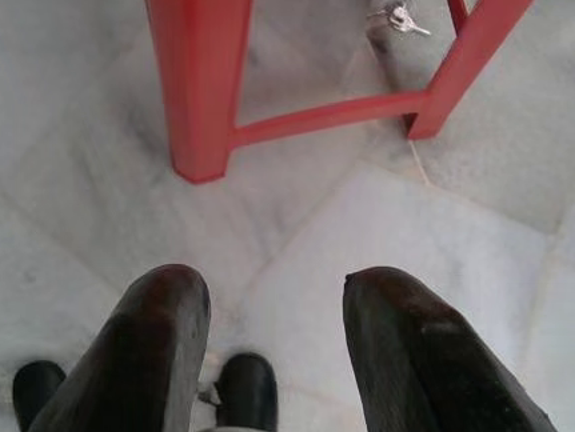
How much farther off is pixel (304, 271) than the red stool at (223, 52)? Approximately 0.286 m.
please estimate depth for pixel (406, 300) Approximately 0.081 m.
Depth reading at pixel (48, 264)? I'd estimate 0.621 m.
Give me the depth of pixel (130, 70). Roughly 0.659 m.
